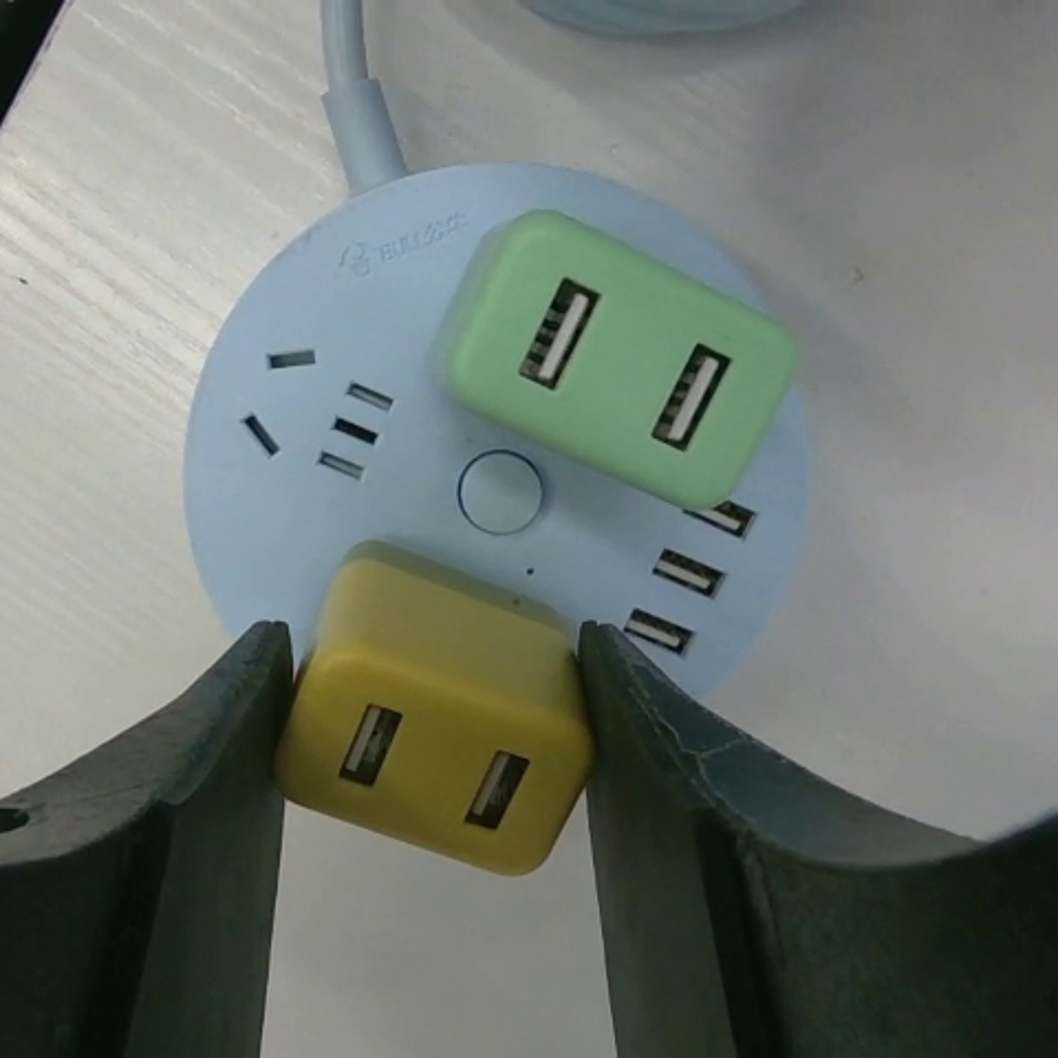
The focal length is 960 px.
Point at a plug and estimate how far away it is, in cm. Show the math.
Location: (598, 351)
Opposite edges: (568, 453), (658, 263)
Apparent size = √((658 - 568)² + (453 - 263)²) = 210 px
Real size ≈ 2.4 cm
Distance = focal length · real size / apparent size = 960 · 2.4 / 210 = 11.0 cm
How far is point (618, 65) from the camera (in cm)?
17.3
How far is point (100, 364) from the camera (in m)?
0.19
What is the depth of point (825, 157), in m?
0.18
